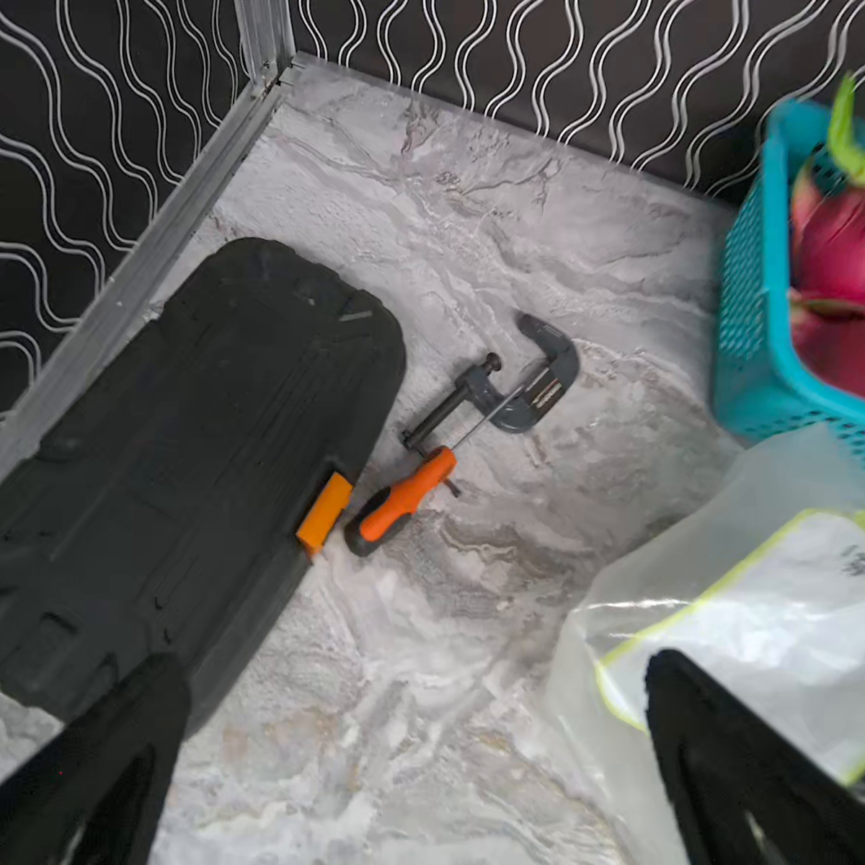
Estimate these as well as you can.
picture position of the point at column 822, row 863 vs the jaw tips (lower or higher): lower
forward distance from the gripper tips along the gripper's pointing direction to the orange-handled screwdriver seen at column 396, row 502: 176 mm
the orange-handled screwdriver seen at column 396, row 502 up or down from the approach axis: down
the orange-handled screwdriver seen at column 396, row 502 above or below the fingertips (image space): above
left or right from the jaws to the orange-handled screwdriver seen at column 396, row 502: left
